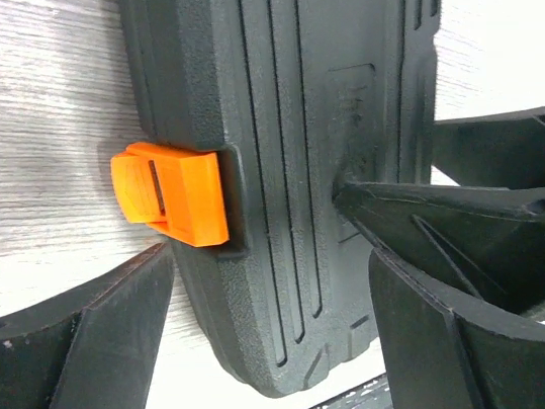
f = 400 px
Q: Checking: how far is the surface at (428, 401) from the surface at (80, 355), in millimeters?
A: approximately 78 mm
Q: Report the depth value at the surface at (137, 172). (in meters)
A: approximately 0.160 m
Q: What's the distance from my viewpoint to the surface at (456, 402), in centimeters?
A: approximately 7.7 cm
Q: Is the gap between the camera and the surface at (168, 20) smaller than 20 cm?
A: yes
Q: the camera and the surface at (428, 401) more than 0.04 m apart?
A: yes
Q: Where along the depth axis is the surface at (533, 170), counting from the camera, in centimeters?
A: approximately 20.7 cm
